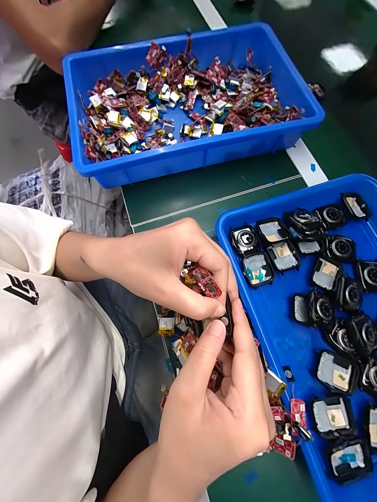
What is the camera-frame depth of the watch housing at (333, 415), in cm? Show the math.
Edge pixels: (329, 397), (337, 438)
True span parallel to the image plane ≈ 4.5 cm
Span in pixels = √((337 − 329)² + (438 − 397)²) = 42 px
Focal length ≈ 190 px
Depth = focal length × true span / span in pixels = 190 × 4.5 / 42 = 20.4 cm
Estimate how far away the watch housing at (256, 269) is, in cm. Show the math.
Edge pixels: (251, 253), (262, 285)
True span parallel to the image plane ≈ 4.4 cm
Span in pixels = √((262 − 251)² + (285 − 253)²) = 34 px
Depth = focal length × true span / span in pixels = 190 × 4.4 / 34 = 24.6 cm
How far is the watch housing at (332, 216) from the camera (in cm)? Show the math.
Edge pixels: (326, 205), (337, 228)
True span parallel to the image plane ≈ 3.6 cm
Span in pixels = √((337 − 326)² + (228 − 205)²) = 25 px
Depth = focal length × true span / span in pixels = 190 × 3.6 / 25 = 27.4 cm
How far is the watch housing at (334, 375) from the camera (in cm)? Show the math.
Edge pixels: (317, 366), (357, 380)
True span parallel to the image plane ≈ 4.9 cm
Span in pixels = √((357 − 317)² + (380 − 366)²) = 42 px
Depth = focal length × true span / span in pixels = 190 × 4.9 / 42 = 22.2 cm
